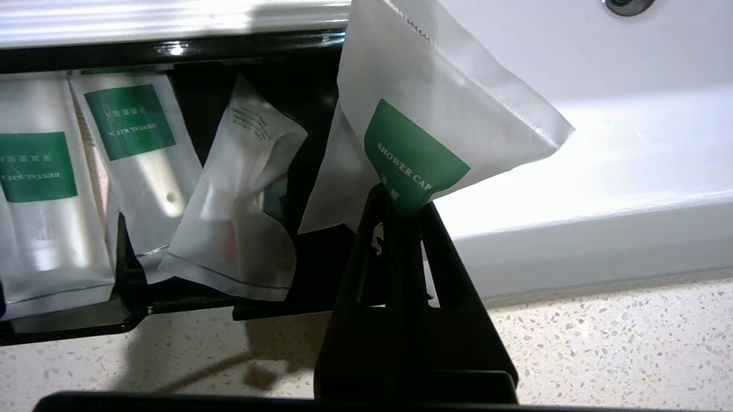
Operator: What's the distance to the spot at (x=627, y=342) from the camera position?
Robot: About 24.1 cm
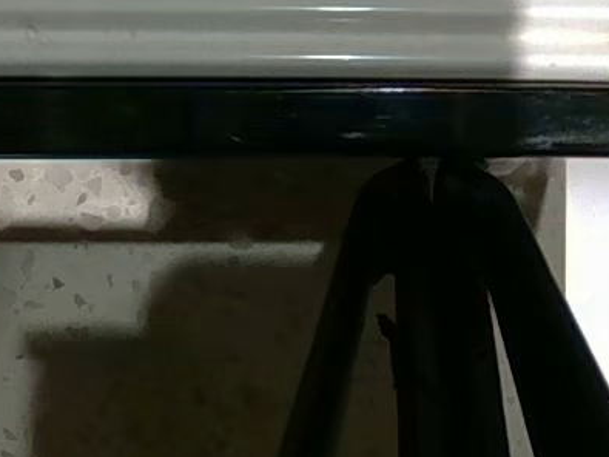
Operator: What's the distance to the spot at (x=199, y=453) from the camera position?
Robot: About 18.6 cm
